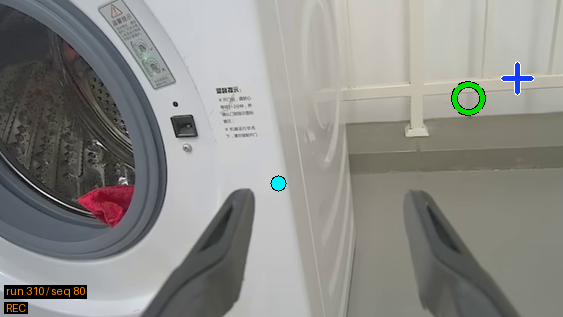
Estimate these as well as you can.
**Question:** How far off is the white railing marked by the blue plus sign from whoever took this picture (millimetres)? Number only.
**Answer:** 1131

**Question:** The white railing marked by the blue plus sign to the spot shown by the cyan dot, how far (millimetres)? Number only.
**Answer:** 1112

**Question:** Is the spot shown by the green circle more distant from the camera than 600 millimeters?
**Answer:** yes

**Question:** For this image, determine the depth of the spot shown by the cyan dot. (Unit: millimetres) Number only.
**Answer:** 356

